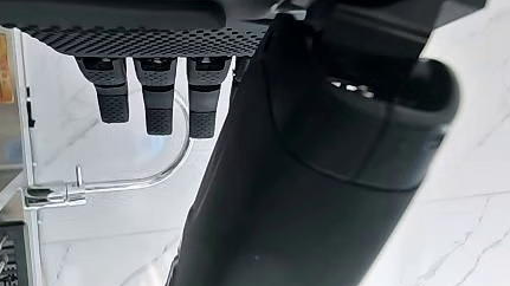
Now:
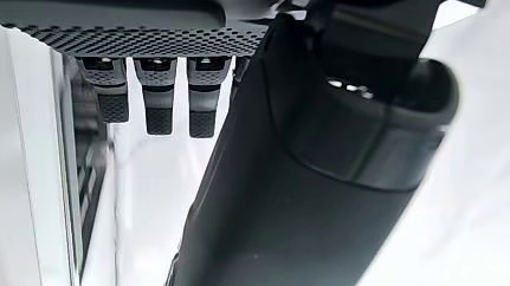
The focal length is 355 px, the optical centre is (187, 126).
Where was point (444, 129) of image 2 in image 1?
on the gripper
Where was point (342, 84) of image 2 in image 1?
on the gripper
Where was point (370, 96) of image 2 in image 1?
on the gripper
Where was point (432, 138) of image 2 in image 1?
on the gripper
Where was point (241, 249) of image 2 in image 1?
on the gripper
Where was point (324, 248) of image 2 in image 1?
on the gripper
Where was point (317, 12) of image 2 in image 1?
on the gripper
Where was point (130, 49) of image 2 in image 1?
on the gripper
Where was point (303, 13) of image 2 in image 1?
on the gripper
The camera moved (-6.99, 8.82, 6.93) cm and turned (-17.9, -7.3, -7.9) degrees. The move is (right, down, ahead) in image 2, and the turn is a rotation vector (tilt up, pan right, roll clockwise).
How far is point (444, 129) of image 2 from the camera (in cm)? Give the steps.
Same point in image 1: it moves with the camera, so can't triangulate
Depth by eye ≈ 5.5 cm
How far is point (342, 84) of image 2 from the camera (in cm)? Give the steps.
Same point in image 1: it moves with the camera, so can't triangulate
Depth by eye ≈ 5.2 cm
